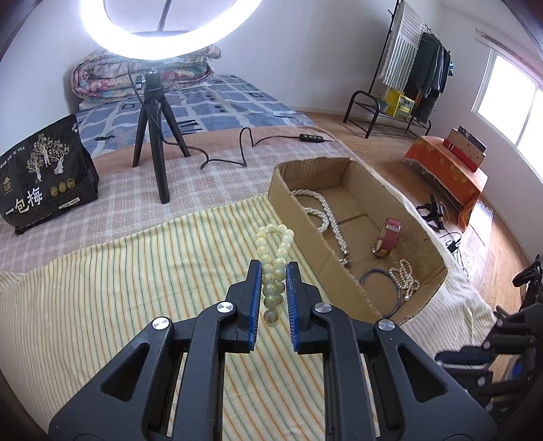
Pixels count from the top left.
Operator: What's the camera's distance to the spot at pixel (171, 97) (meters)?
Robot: 0.704 meters
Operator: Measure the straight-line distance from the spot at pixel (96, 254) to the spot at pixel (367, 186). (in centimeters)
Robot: 43.2 centimeters
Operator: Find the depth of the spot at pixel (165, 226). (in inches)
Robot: 9.9 inches
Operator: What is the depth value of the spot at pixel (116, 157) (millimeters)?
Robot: 347 millimeters
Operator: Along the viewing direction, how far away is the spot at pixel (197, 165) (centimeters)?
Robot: 36.3 centimeters
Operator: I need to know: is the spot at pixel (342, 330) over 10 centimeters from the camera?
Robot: no
